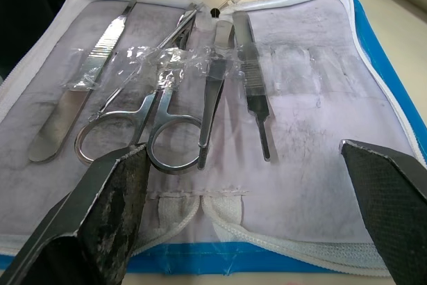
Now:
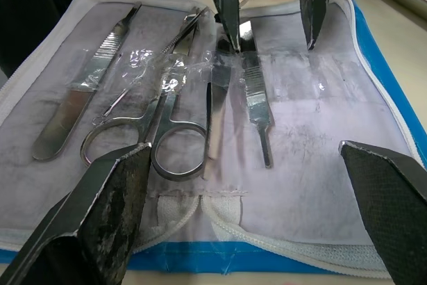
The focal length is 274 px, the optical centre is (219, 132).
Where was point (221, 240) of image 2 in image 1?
[223, 241]
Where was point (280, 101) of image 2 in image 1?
[280, 95]
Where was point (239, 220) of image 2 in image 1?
[240, 219]
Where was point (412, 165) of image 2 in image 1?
on the gripper
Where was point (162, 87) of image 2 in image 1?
[159, 82]
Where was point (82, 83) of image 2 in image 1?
[78, 83]
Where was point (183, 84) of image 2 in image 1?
[181, 79]
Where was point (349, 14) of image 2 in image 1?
[348, 7]
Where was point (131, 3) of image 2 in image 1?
[126, 0]
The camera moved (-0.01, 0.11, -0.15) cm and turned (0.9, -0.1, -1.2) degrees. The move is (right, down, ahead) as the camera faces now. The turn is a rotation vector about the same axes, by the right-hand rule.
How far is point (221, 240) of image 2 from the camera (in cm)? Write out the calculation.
In image 1: (223, 241)
Lens distortion: small
Corrected for the turn = (223, 241) rotated by (-0.9, 0.1, 1.2) degrees = (221, 246)
Disparity in y = 246 - 240 = 6 px, too small to triangulate
Estimated depth ≈ 8.0 cm
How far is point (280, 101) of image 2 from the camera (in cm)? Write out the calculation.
In image 1: (280, 95)
Lens distortion: small
Corrected for the turn = (280, 95) rotated by (-0.9, 0.1, 1.2) degrees = (281, 101)
Disparity in x = 281 - 280 = 1 px, too small to triangulate
Estimated depth ≈ 11.4 cm
